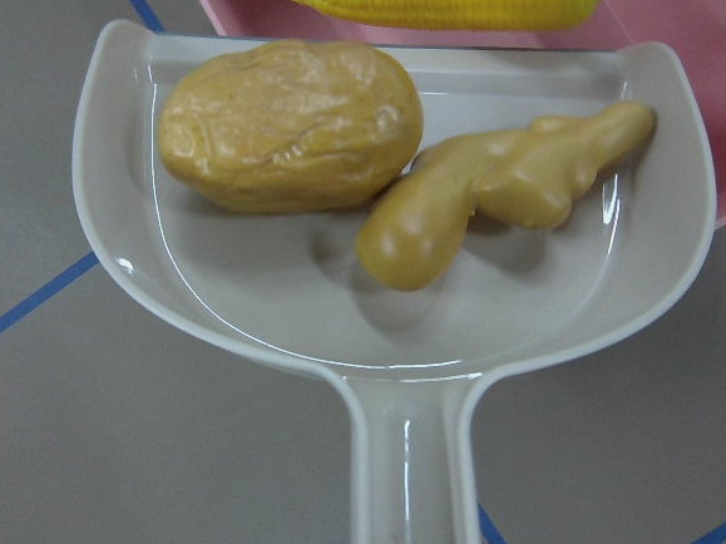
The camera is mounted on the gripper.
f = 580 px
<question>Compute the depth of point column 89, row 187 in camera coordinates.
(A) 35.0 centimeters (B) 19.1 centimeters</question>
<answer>B</answer>
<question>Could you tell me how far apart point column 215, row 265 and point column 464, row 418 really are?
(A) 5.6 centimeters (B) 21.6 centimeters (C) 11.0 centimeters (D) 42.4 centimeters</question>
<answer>C</answer>
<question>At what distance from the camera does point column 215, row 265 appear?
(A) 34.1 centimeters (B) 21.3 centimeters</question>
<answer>B</answer>
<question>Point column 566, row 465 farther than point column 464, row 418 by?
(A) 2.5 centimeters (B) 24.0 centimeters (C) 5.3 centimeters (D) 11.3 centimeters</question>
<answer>B</answer>
